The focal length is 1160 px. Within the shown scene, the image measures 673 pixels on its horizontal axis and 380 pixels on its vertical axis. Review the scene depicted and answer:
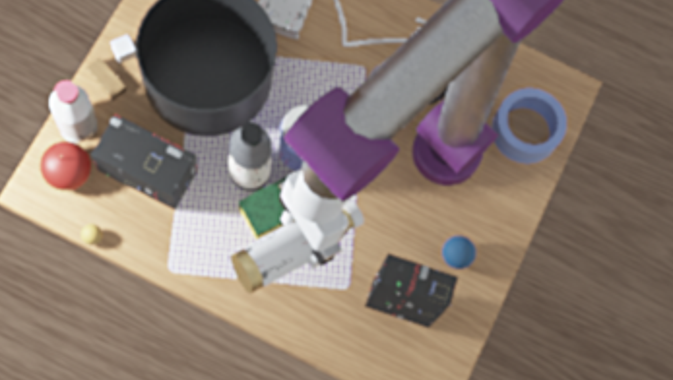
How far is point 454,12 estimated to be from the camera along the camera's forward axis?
107.1 centimetres

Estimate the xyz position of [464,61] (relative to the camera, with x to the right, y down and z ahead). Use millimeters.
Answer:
(119, -120, 1085)

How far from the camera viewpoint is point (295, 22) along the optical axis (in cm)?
174.2

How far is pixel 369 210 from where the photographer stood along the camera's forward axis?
170.0cm

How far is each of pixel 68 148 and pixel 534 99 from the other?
68.2cm

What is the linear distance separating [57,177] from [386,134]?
0.67 meters

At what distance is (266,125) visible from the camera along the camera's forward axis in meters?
1.72

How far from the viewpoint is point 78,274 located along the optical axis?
101.36 inches

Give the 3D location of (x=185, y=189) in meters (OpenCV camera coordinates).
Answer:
(-0.217, -0.001, 1.665)

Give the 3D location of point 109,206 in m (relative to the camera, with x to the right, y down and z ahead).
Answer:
(-0.327, 0.024, 1.669)

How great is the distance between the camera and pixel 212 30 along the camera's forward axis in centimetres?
175.4

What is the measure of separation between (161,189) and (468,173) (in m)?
0.44

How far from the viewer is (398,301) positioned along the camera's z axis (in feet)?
5.12

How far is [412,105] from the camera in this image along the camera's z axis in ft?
3.61

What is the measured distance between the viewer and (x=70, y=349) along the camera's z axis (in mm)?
2527

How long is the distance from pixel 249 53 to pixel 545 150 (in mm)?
463
